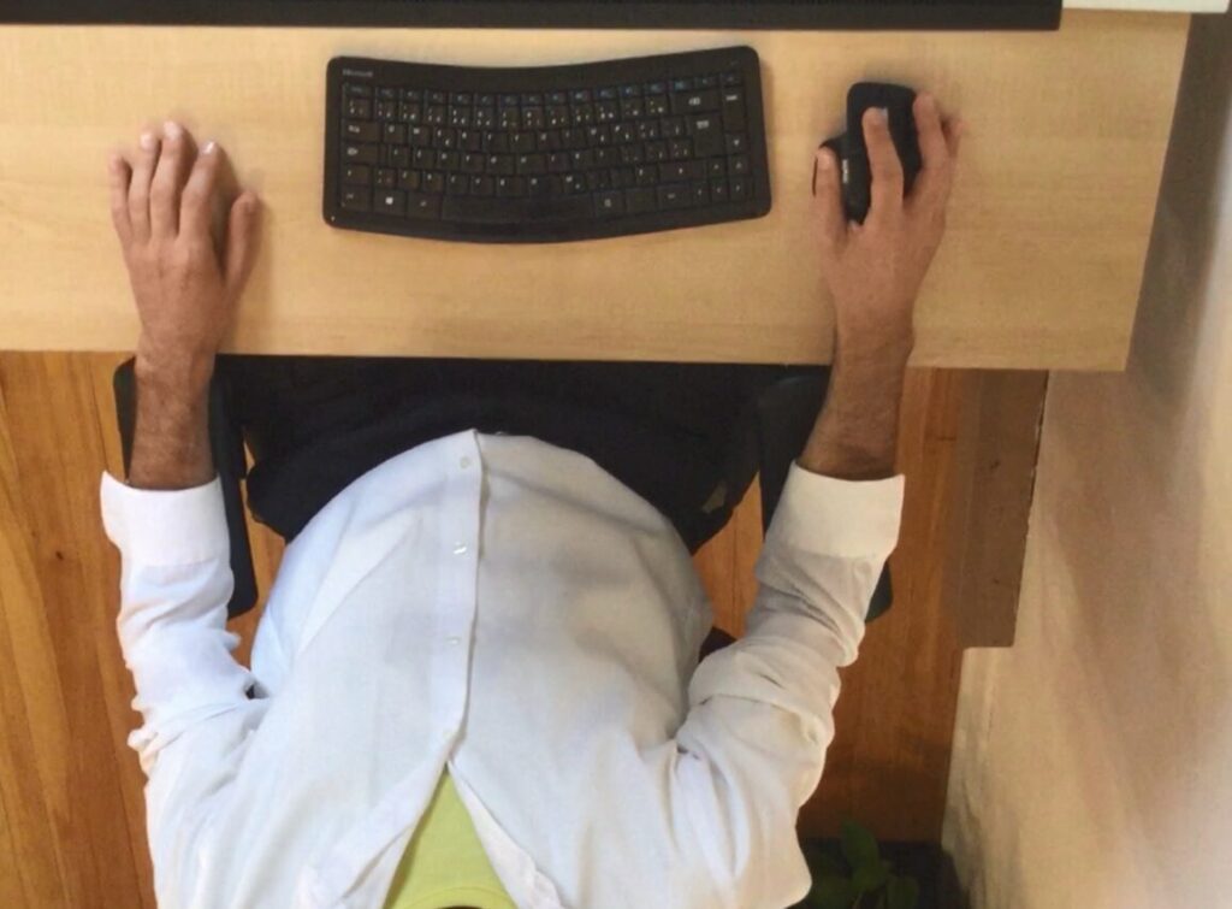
Held next to each other, which is bigger, the keyboard key at (517, 208) or the black keyboard? Tell me briefly.
Answer: The black keyboard, I'd say.
Would a ruler show the black computer mouse as wider than 0.11 m? (Y/N)
Answer: N
wondering how long the black computer mouse is
Roughly is fine. Tell me briefly.
Answer: Looks like 0.1 m.
